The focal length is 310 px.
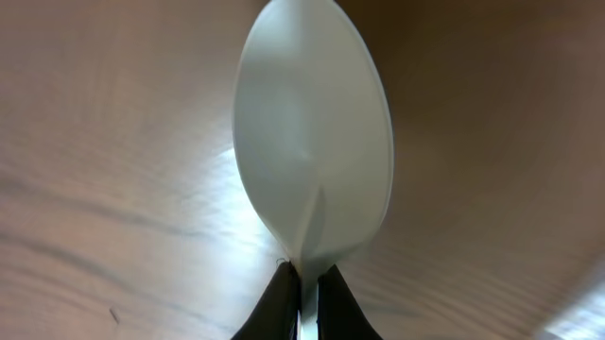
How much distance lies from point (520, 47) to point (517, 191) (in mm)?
83

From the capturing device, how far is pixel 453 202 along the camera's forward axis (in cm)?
18.5

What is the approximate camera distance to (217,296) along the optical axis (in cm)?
20.9

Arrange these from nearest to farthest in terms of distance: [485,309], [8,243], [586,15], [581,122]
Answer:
[586,15] < [581,122] < [8,243] < [485,309]

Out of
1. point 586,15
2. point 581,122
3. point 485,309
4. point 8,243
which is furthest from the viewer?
point 485,309

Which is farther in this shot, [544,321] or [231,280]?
[544,321]

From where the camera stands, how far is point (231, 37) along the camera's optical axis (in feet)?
0.48

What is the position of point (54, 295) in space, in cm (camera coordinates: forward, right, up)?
(20.6, -17.0, -8.5)

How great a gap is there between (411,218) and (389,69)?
0.09 meters

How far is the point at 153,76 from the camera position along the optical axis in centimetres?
15.3

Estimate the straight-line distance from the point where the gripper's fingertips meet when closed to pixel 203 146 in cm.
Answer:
10.2

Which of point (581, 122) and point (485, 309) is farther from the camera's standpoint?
point (485, 309)

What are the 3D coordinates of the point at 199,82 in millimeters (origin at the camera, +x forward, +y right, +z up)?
(155, -53, 44)

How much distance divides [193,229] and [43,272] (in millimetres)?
108

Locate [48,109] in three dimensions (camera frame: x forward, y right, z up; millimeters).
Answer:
(158, -133, 32)

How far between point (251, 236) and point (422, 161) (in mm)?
111

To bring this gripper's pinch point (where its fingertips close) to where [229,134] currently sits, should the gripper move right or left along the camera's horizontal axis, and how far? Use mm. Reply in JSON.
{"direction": "left", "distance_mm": 39}

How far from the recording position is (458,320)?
223 millimetres

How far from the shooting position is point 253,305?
21.3 centimetres

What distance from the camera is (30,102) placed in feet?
0.51

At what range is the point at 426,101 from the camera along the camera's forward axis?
0.16m

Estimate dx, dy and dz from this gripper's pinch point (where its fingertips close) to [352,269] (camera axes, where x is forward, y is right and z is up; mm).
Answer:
(108, 33, -32)

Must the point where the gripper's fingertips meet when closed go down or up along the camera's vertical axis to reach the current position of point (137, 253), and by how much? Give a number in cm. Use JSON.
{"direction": "down", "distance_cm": 2.0}

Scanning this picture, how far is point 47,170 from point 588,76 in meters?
0.30

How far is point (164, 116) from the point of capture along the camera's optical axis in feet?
0.53

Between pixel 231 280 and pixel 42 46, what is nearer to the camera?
pixel 42 46

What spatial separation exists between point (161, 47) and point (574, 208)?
0.25 m
